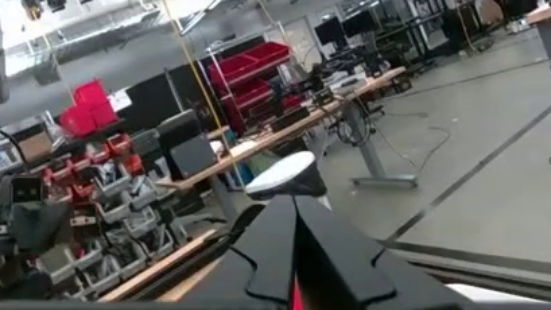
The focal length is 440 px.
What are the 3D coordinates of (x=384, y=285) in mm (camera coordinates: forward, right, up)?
(64, 15, -18)

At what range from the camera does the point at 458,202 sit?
259.3 centimetres

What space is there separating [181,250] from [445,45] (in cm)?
510.8

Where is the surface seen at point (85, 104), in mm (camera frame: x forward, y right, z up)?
(2278, -1025, 272)

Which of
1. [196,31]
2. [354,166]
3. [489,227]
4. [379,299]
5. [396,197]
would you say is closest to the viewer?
[379,299]

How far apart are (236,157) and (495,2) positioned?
13.358 ft

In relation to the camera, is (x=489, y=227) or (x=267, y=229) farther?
(x=489, y=227)

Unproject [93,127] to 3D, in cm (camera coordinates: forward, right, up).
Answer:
(226.0, -97.1, 14.7)

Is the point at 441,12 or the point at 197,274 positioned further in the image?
the point at 441,12

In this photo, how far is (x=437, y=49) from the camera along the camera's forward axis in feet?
17.25

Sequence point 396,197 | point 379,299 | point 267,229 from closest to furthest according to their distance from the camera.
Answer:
point 379,299, point 267,229, point 396,197

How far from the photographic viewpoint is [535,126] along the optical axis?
312.4cm

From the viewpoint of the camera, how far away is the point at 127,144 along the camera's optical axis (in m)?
2.35

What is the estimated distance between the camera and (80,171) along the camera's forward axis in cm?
220.3

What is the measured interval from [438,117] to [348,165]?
1.00 m

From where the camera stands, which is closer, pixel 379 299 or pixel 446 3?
pixel 379 299

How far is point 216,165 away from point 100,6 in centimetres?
278.7

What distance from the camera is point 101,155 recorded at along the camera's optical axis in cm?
226.0

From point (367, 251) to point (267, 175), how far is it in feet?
7.81

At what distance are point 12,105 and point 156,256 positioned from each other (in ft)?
9.99

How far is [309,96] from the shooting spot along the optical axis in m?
3.19

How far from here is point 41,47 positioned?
416.8 cm

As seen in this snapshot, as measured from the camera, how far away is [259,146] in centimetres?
258.3
